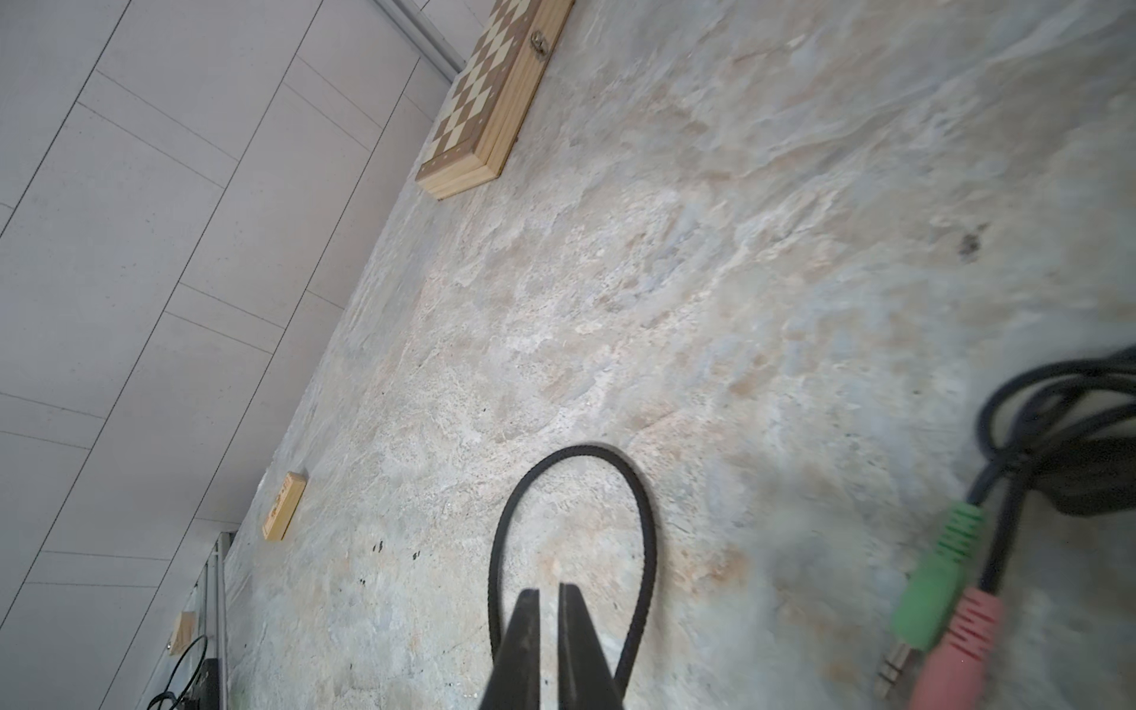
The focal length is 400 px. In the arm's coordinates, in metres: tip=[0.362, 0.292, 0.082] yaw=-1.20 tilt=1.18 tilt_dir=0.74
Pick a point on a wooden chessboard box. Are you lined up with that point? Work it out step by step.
Wooden chessboard box: pixel (486, 104)
Where the gripper would land if lowered vertically: (669, 622)
Offset right in the picture ≈ -0.080 m
Offset up in the picture ≈ 0.373 m
Picture right, in the arm's axes = (cos(yaw), sin(yaw)) = (cos(-1.20), sin(-1.20)) = (0.362, -0.932)
Picture up, in the arm's axes = (-sin(yaw), cos(yaw)) = (0.932, 0.362)
Move = offset right × picture right + offset up × picture up = -0.080 × (0.362, -0.932) + 0.373 × (0.932, 0.362) = (0.319, 0.210) m
Target = tip + move = (0.362, 0.292) + (0.319, 0.210) = (0.681, 0.502) m
Length of the move = √(0.319² + 0.210²) = 0.382 m
Lined up (within 0.02 m)? 0.382 ≥ 0.02, so no
